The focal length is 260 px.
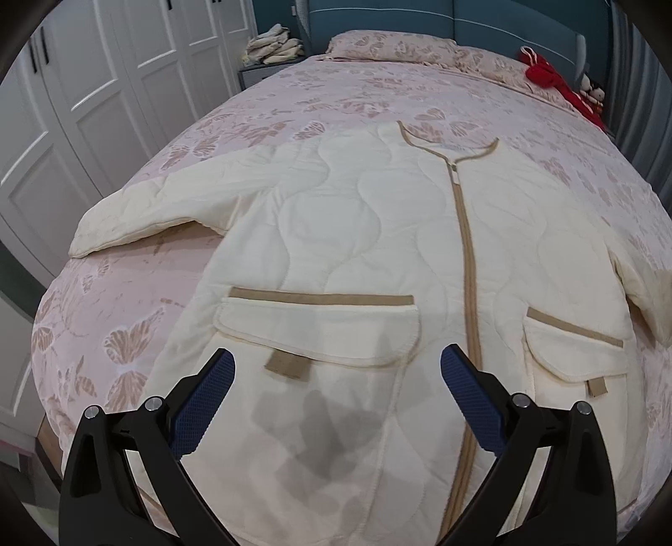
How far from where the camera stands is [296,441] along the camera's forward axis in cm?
14.3

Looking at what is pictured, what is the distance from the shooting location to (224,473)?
0.125m

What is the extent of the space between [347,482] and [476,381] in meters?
0.115

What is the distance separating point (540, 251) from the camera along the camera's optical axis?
224 mm

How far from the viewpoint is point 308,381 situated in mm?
168

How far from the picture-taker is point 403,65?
0.888m

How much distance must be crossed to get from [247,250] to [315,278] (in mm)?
77

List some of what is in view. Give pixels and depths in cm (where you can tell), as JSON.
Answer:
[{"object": "cream quilted jacket", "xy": [378, 235], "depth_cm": 25.3}, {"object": "red cloth", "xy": [555, 80]}, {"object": "bed", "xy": [328, 97], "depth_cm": 58.5}]

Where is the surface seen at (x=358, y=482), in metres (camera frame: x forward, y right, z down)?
(0.125, 0.015, 0.135)

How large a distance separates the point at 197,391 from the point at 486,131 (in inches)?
25.47

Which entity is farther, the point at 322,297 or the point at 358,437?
the point at 322,297

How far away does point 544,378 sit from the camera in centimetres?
14.8

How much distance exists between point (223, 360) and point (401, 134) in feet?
1.346

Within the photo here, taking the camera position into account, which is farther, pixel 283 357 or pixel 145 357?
pixel 145 357

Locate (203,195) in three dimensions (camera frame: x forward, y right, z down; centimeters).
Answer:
(27.2, -15.9, -9.2)

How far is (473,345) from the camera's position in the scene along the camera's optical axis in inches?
7.09

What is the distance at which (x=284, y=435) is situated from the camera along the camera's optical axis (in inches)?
5.70

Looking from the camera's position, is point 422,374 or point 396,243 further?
point 396,243
